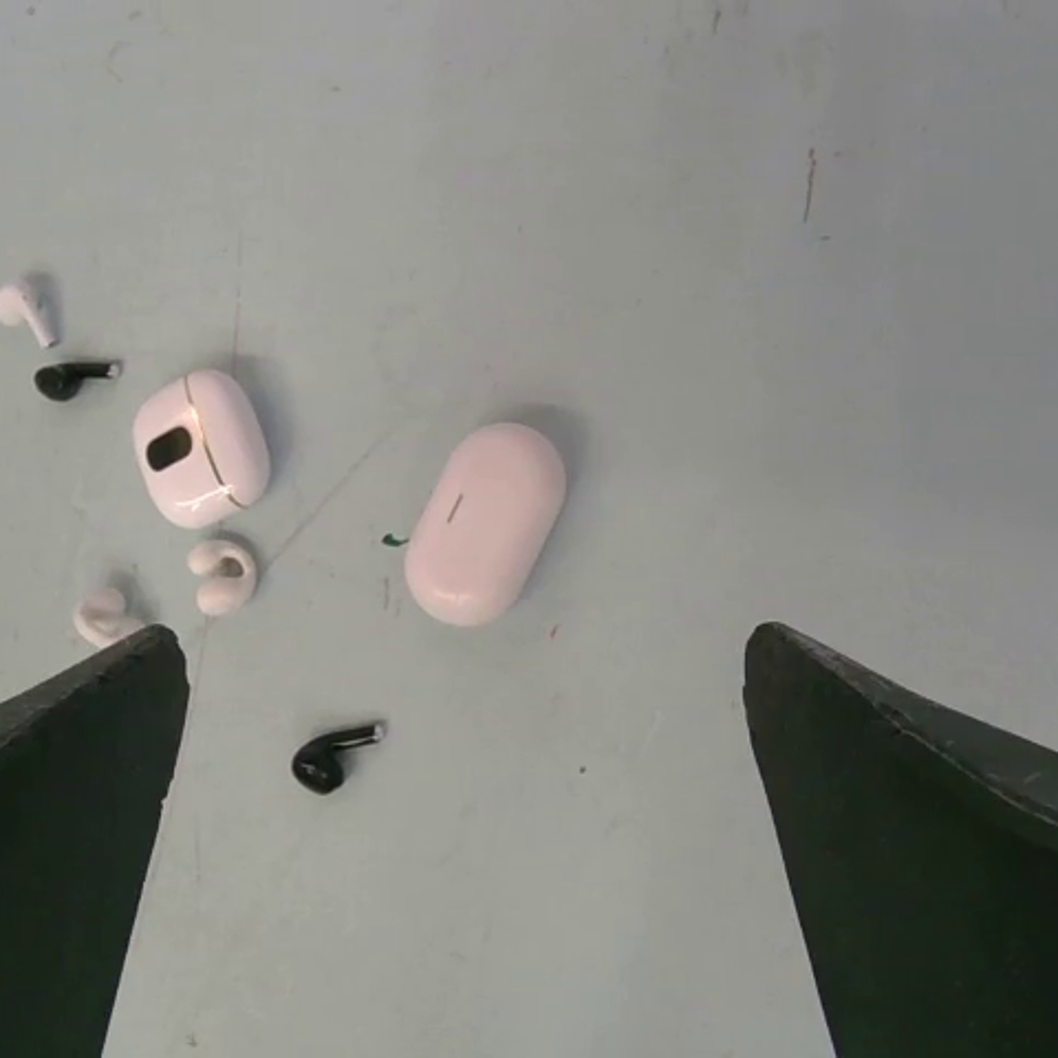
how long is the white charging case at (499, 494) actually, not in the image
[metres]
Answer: 0.066 metres
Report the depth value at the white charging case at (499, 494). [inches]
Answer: 11.6 inches
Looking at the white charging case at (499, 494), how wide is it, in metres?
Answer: 0.039 metres
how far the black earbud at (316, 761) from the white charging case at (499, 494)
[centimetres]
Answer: 10.7 centimetres
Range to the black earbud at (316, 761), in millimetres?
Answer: 312 millimetres
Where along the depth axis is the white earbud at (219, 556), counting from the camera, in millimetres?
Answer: 335 millimetres
